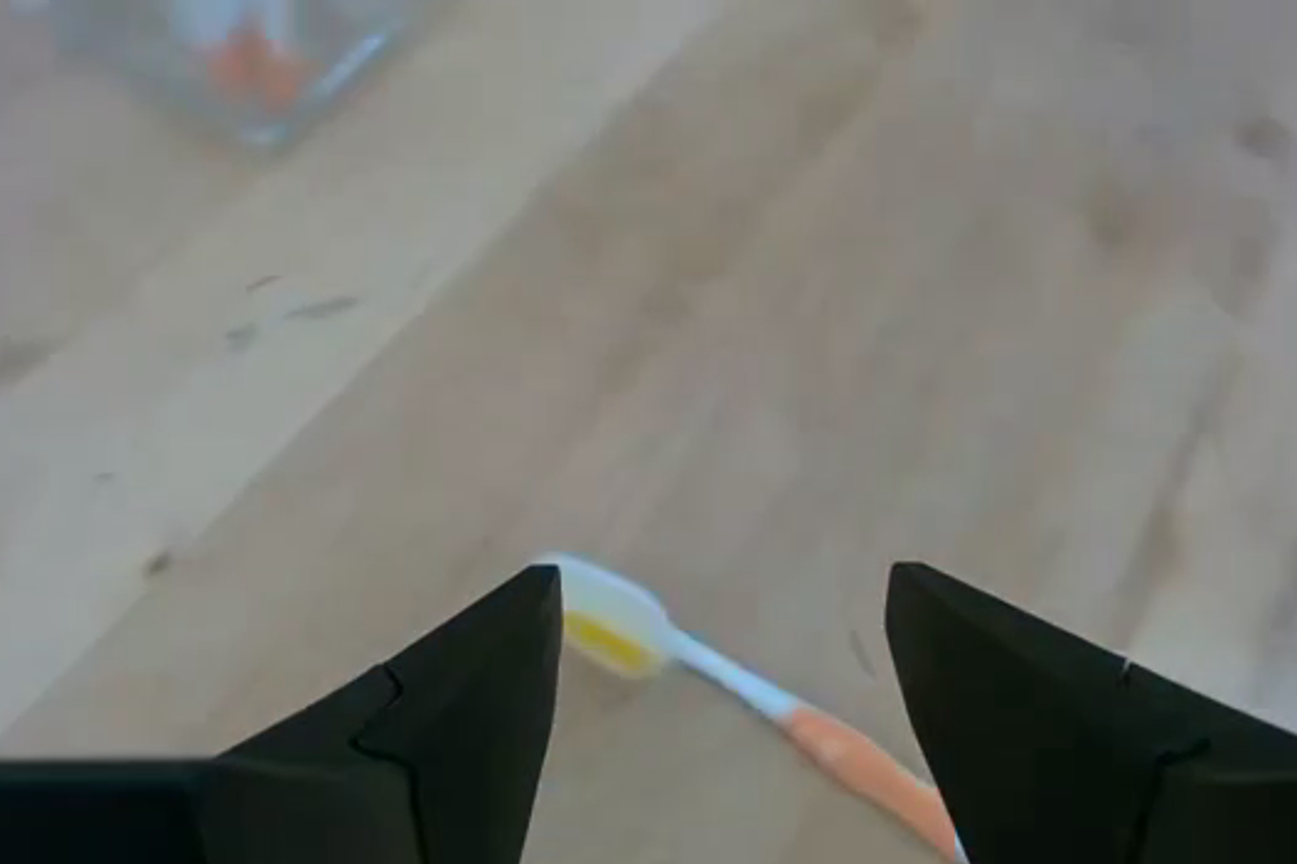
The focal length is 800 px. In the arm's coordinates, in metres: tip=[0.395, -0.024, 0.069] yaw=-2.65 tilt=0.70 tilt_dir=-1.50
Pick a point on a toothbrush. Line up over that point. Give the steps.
Toothbrush: at (621, 628)
Where the gripper would land: (586, 625)
Gap right in the image ~ 0.008 m
Gap up in the image ~ -0.001 m
Image right, in the arm's axes = (cos(yaw), sin(yaw)) = (cos(-2.65), sin(-2.65)) = (-0.882, -0.472)
Image up, in the arm's axes = (-sin(yaw), cos(yaw)) = (0.472, -0.882)
Move = gap right * image right + gap up * image up = 0.008 * (-0.882, -0.472) + (-0.001) * (0.472, -0.882) = (-0.008, -0.003) m
Goal = tip + move = (0.395, -0.024) + (-0.008, -0.003) = (0.387, -0.027) m
Length of the move = sqrt((-0.008)**2 + (-0.003)**2) = 0.009 m
Lined up before the move (within 0.02 m)? 0.009 < 0.02, so yes
